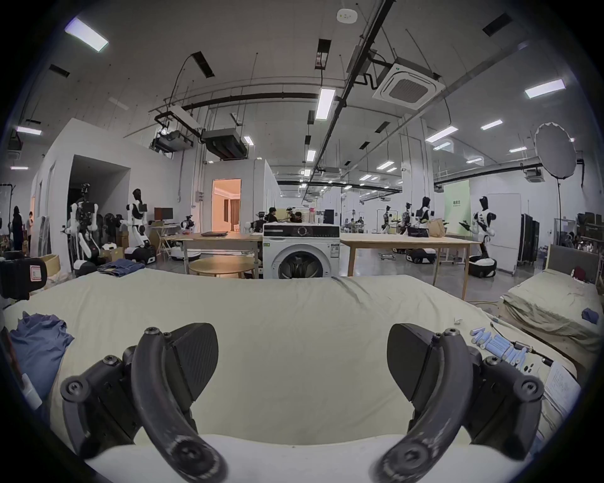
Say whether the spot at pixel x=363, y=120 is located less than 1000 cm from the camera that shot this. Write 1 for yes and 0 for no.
1
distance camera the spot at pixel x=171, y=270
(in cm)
261.2 cm
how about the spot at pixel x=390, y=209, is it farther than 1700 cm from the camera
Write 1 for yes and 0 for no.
0
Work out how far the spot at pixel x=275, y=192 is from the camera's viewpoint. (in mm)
7877 mm
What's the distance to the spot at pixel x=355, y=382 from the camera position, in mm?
265 mm
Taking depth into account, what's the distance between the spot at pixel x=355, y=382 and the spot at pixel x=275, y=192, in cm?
811.7 cm
